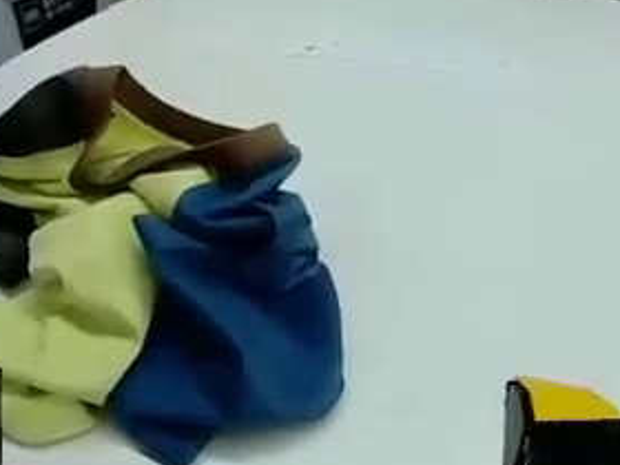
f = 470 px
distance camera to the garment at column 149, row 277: 7.7 in
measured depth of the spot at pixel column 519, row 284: 9.4 in
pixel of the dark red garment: can't see any dark red garment
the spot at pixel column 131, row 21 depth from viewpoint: 26.7 in
